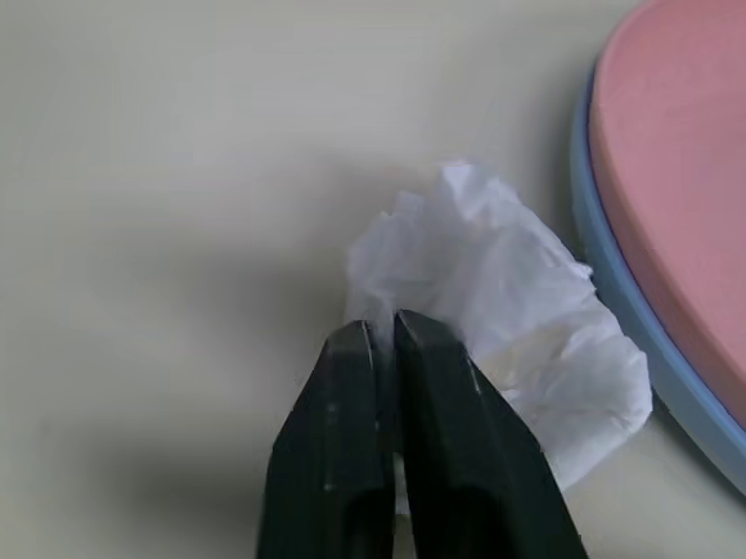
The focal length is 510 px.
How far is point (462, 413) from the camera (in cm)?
6.4
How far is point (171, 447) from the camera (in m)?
0.102
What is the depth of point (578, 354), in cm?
8.5
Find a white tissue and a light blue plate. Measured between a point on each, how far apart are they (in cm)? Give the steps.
White tissue: at (464, 256), depth ≈ 9.3 cm
Light blue plate: at (704, 418), depth ≈ 10.0 cm
Gap across the image ≈ 5.9 cm
Depth gap = 10.0 - 9.3 = 0.7 cm
Total distance = √(gap across the image² + depth gap²) = √(5.9² + 0.7²) = 5.9 cm
